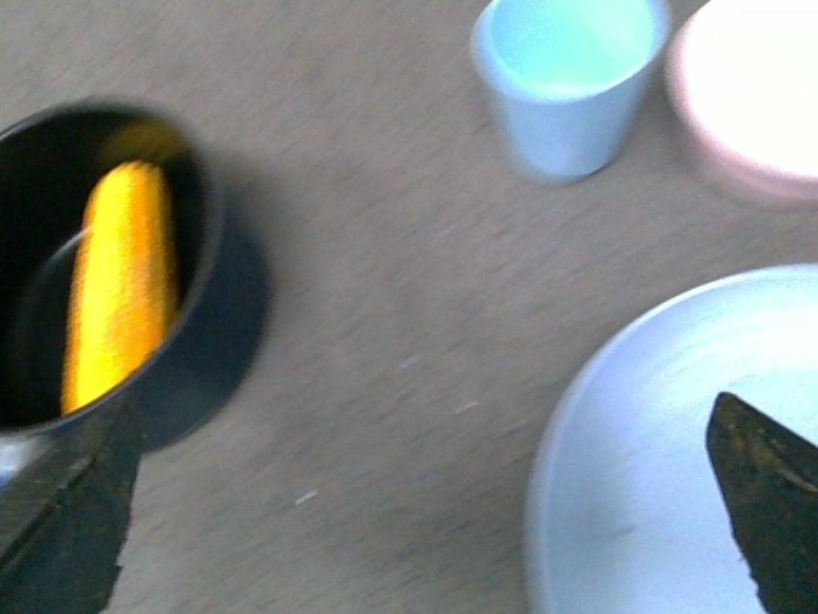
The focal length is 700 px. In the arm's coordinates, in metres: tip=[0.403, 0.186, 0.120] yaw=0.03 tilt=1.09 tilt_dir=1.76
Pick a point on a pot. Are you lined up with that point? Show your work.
Pot: at (56, 287)
Where the gripper would land if lowered straight down: (526, 582)
Error right in the image ≈ -0.249 m
Error up in the image ≈ 0.159 m
Image right, in the arm's axes = (cos(yaw), sin(yaw)) = (cos(0.03), sin(0.03)) = (1.000, 0.030)
Image up, in the arm's axes = (-sin(yaw), cos(yaw)) = (-0.030, 1.000)
Move = error right × image right + error up × image up = -0.249 × (1.000, 0.030) + 0.159 × (-0.030, 1.000) = (-0.254, 0.152) m
Goal = tip + move = (0.403, 0.186) + (-0.254, 0.152) = (0.149, 0.338) m
Length of the move = √((-0.254)² + 0.152²) = 0.296 m
Lined up (within 0.02 m)? 0.296 ≥ 0.02, so no
